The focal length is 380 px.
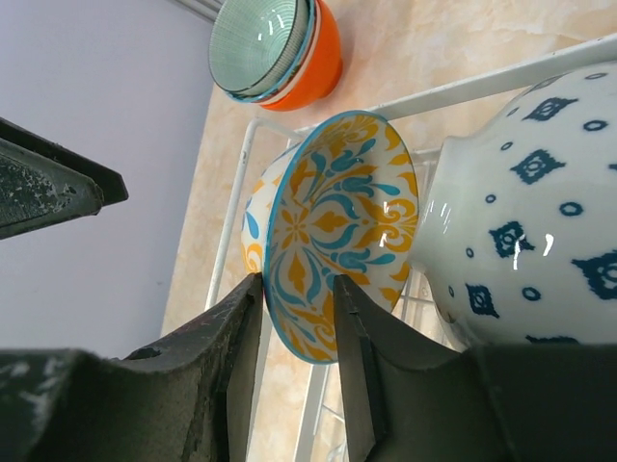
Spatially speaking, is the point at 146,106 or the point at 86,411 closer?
the point at 86,411

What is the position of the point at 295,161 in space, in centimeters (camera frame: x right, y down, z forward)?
(-0.5, -3.0, 15.6)

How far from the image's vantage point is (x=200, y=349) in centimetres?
7.6

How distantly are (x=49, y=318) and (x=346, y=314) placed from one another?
25.32 inches

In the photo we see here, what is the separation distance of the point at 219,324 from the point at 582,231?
85 mm

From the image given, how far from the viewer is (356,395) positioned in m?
0.092

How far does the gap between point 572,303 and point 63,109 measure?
2.274ft

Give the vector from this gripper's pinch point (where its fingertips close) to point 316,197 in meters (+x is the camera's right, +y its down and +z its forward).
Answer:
(0.008, -0.039, 0.052)

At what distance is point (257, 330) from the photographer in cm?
13.1

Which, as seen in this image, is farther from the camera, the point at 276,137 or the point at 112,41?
the point at 112,41

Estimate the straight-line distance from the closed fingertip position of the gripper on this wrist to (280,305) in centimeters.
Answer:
2.1

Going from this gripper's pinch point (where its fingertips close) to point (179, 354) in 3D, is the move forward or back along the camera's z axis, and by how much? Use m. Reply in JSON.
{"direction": "back", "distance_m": 0.073}

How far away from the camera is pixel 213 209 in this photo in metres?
0.562

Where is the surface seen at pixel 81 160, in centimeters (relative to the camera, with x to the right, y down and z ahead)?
(-9.8, -3.2, 16.1)

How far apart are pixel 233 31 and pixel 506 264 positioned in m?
0.368

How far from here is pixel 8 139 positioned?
152 mm

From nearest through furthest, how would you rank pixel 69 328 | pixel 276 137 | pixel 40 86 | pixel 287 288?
pixel 287 288
pixel 276 137
pixel 40 86
pixel 69 328

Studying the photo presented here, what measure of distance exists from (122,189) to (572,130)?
165mm

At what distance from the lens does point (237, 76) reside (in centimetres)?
36.2

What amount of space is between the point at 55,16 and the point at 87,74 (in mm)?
86

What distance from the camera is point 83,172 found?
16.1cm

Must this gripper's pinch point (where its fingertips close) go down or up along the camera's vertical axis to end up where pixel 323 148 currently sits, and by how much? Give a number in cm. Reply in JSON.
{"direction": "up", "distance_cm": 6.2}

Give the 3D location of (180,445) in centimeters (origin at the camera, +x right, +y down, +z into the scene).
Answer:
(-2.0, 3.3, 5.8)

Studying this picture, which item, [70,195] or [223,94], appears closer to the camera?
[70,195]

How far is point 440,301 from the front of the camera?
0.119 meters

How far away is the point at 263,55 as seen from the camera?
14.42 inches

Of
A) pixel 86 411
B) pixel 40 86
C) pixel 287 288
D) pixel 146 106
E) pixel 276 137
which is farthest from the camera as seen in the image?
pixel 146 106
